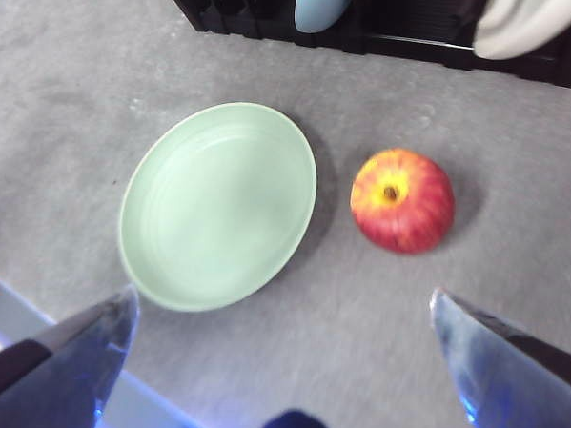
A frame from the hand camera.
the table @ (61, 105) distance from viewpoint:
22.0 inches
distance from camera to the point at (117, 78):
21.2 inches
camera-to-point at (359, 400) distance:
12.0 inches
the table @ (61, 105) ↔ the point at (449, 41) distance:
18.5 inches
Euclidean the point at (117, 78)–the point at (164, 273):
10.9 inches
